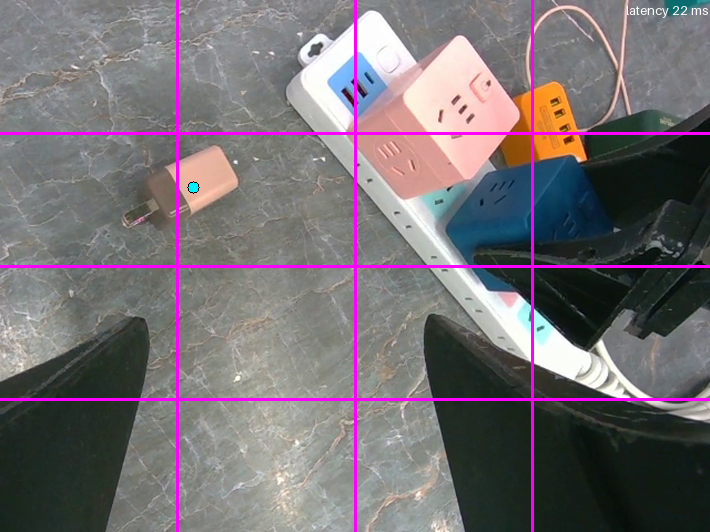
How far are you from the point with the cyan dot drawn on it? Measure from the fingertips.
Approximately 12.1 centimeters
